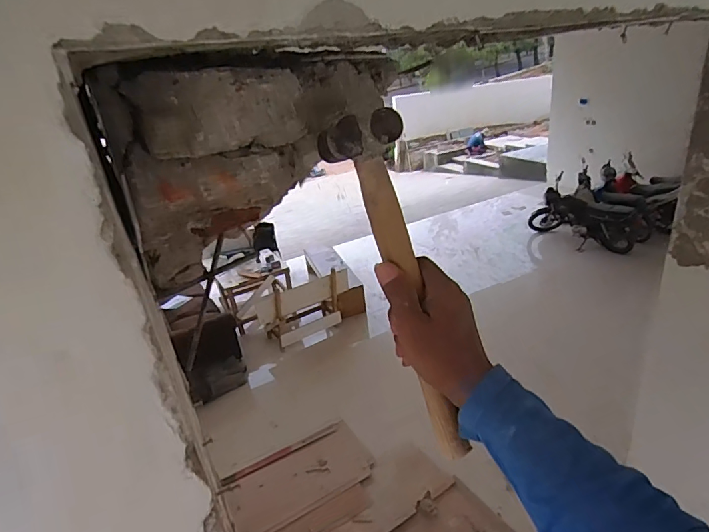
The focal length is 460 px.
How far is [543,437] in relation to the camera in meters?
0.326

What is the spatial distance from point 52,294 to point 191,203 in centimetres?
12.8

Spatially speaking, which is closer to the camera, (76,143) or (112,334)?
(76,143)

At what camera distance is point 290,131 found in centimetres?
38.5

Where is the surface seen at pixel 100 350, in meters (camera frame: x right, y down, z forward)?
(-0.163, 0.055, 0.317)

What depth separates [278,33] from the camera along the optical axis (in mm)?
308

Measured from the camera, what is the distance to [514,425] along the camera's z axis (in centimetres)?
33.6

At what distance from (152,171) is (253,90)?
0.101 meters

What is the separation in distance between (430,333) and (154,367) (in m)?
0.201

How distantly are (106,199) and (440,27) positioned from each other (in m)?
0.269

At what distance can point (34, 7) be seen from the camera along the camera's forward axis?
0.818 feet

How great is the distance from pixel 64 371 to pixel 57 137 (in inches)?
5.72

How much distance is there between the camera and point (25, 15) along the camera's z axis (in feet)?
0.813

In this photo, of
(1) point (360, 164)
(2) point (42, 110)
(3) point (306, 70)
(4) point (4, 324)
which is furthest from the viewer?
(3) point (306, 70)

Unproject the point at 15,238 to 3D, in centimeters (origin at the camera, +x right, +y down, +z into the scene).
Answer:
(-18.7, -1.5, 27.7)

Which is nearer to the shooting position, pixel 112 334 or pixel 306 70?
pixel 112 334

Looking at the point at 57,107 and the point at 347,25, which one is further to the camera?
the point at 347,25

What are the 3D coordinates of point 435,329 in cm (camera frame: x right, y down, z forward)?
(6.5, 5.0, 35.8)

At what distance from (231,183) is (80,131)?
0.422 ft

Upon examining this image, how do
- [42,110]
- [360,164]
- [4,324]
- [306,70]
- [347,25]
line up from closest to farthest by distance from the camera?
[42,110]
[4,324]
[347,25]
[360,164]
[306,70]

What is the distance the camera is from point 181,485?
1.244 ft

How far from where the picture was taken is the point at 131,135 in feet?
1.198

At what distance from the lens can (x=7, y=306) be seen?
0.288m
